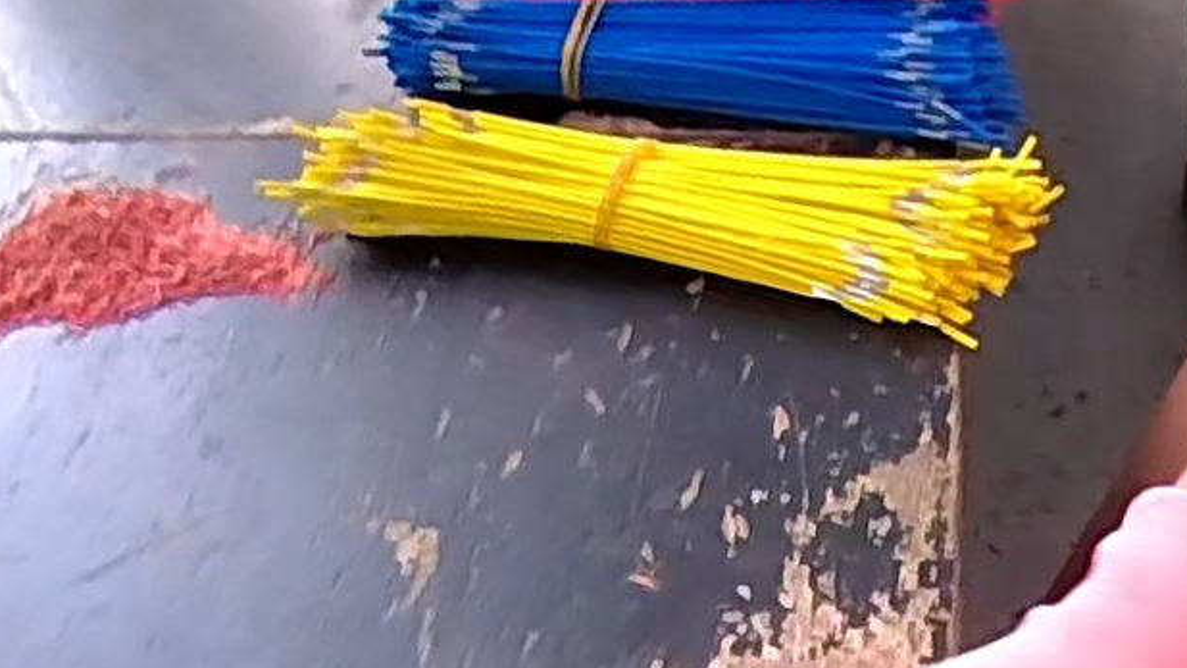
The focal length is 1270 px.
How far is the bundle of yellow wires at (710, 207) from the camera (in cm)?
45.2
